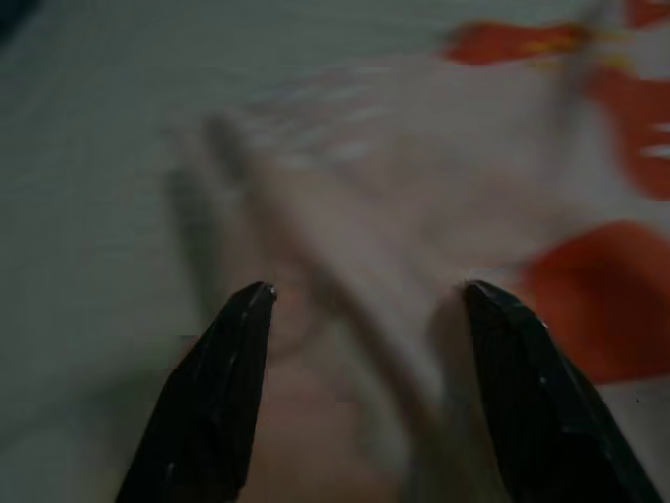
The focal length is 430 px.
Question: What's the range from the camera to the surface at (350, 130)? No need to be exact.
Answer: approx. 17 centimeters

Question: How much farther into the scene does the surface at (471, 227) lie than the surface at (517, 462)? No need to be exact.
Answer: approx. 5 centimeters

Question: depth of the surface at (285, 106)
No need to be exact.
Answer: approx. 21 centimeters

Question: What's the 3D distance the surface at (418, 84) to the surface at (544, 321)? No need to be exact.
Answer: approx. 12 centimeters

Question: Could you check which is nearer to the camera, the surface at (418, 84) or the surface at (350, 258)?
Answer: the surface at (350, 258)

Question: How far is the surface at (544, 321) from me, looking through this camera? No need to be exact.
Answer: approx. 11 centimeters

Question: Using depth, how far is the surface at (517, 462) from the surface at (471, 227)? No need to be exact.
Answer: approx. 7 centimeters

